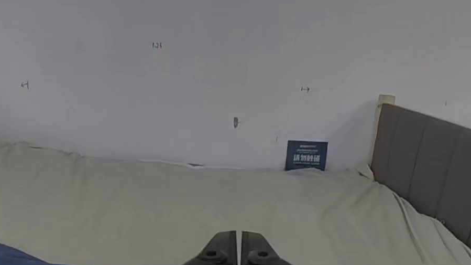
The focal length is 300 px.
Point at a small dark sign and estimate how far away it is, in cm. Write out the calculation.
Location: (303, 153)
Edges: (286, 155), (326, 155)
Size in the image = 326 - 286 = 40 px
Actual size ~ 17.4 cm
Depth = focal length * actual size / size in the image = 300 * 17.4 / 40 = 130.5 cm
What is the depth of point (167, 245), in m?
0.603
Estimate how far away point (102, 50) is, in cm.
112.9
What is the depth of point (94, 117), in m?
1.160
